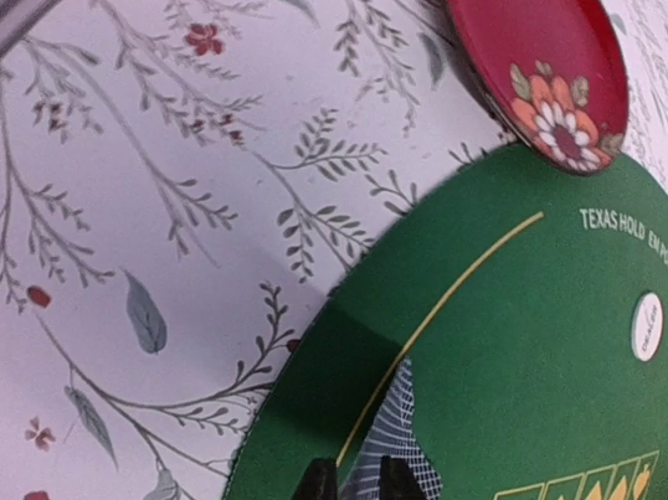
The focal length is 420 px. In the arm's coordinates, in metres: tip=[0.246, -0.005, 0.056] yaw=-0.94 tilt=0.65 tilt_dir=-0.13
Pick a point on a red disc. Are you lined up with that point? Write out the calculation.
Red disc: pixel (537, 31)
Spot straight below the gripper: (292, 413)
Gap right in the picture ≈ 0.131 m
Gap up in the picture ≈ 0.177 m
Picture right, in the arm's axes = (cos(yaw), sin(yaw)) = (cos(-0.94), sin(-0.94)) = (0.590, -0.808)
Picture up, in the arm's axes = (-sin(yaw), cos(yaw)) = (0.808, 0.590)
Move = gap right × picture right + gap up × picture up = 0.131 × (0.590, -0.808) + 0.177 × (0.808, 0.590) = (0.220, -0.001) m
Goal = tip + move = (0.246, -0.005) + (0.220, -0.001) = (0.466, -0.006) m
Length of the move = √(0.220² + (-0.001)²) = 0.220 m
Lined up (within 0.02 m)? 0.220 ≥ 0.02, so no
